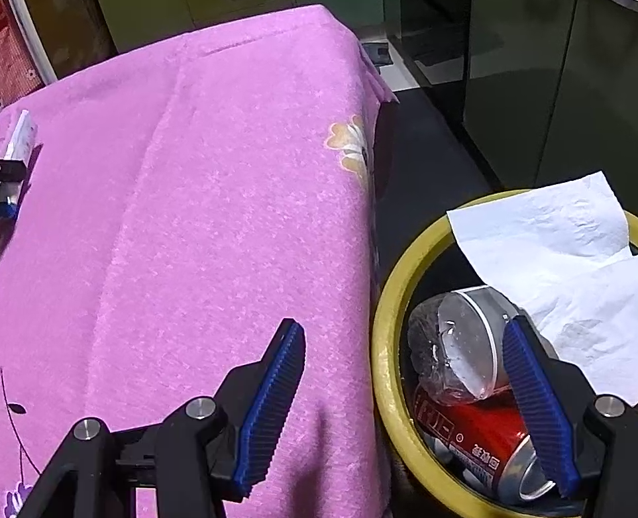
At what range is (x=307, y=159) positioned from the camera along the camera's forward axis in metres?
0.24

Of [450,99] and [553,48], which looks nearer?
[553,48]

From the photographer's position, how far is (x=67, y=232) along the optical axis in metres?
0.25

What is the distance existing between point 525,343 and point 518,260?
0.15 meters

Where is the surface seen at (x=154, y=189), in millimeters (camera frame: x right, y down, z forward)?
(-112, -44, 257)

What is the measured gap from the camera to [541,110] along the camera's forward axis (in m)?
0.69

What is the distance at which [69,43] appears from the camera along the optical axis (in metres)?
1.18

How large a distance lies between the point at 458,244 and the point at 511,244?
0.04 meters

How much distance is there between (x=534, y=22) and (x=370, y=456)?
793 millimetres

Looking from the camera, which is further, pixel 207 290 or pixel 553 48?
pixel 553 48

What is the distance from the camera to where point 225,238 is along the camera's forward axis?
0.22m

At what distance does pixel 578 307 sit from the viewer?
18.8cm

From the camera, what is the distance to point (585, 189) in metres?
0.24

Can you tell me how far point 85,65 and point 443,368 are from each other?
171.8 cm

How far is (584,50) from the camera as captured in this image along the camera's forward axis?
49.6 centimetres

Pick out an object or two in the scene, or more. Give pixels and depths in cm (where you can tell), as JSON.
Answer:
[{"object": "red can", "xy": [482, 444], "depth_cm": 19.8}, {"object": "yellow-rimmed trash bin", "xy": [395, 295], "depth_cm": 22.8}, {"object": "clear plastic bottle", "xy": [454, 342]}]

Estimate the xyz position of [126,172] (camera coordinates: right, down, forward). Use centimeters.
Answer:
(-14.6, -6.0, 27.6)

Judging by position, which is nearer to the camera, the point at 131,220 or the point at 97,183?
the point at 131,220
